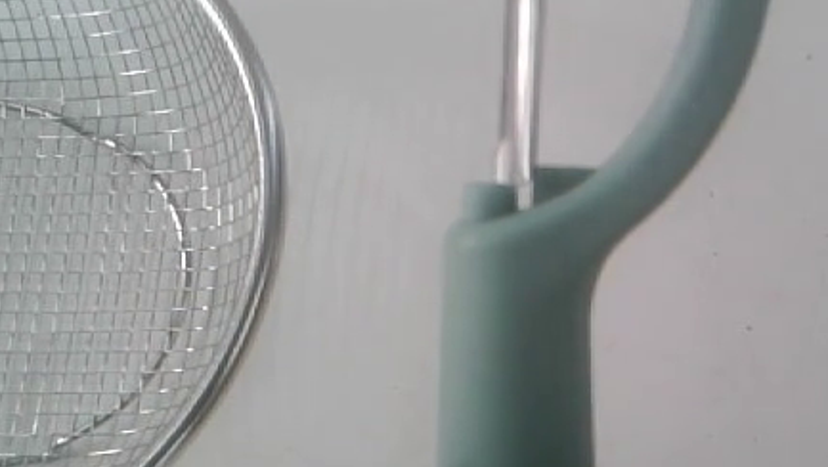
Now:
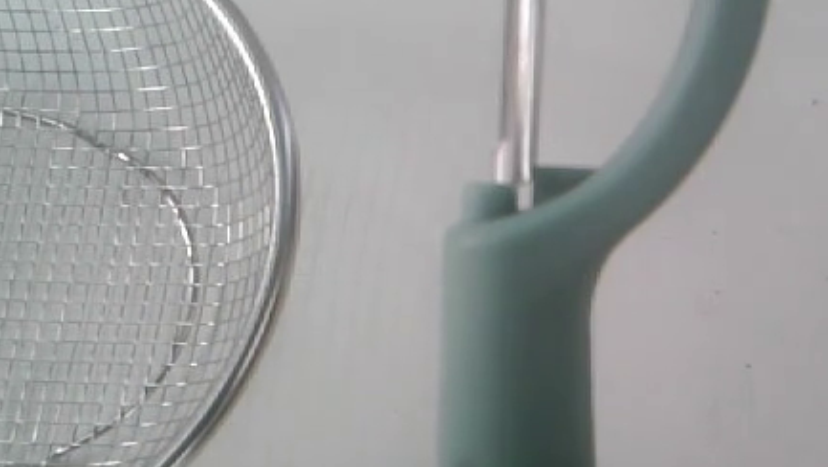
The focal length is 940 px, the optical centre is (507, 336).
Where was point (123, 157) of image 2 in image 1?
[110, 144]
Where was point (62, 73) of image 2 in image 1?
[44, 61]
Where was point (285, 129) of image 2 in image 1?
[268, 106]
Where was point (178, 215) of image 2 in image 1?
[168, 200]
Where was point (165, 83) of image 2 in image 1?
[148, 66]
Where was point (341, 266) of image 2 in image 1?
[334, 245]
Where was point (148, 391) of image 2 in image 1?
[145, 378]
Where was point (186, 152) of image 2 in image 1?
[172, 135]
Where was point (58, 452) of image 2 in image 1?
[59, 443]
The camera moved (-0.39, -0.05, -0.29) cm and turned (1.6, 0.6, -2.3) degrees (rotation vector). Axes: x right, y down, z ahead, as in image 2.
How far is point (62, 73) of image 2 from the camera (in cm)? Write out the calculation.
In image 1: (44, 61)
Lens distortion: small
With the camera's turn undone = (44, 61) rotated by (-1.6, -0.6, 2.3) degrees = (46, 69)
Parallax in x = 46 − 62 = -16 px
Pixels from centre = 46 − 507 = -461 px
Depth = (focal length × move right − pixels from centre × move ahead) / parallax = (940 × (-0.39) − (-461) × (-0.29)) / (-16) = (-366.6 − 133.69) / (-16) = -500.29 / (-16) = 31.3 cm
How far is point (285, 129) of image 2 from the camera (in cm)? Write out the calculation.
In image 1: (268, 106)
Lens distortion: small
With the camera's turn undone = (268, 106) rotated by (-1.6, -0.6, 2.3) degrees = (268, 124)
Parallax in x = 268 − 285 = -17 px
Pixels from centre = 268 − 507 = -239 px
Depth = (focal length × move right − pixels from centre × move ahead) / parallax = (940 × (-0.39) − (-239) × (-0.29)) / (-17) = (-366.6 − 69.31) / (-17) = -435.91 / (-17) = 25.6 cm
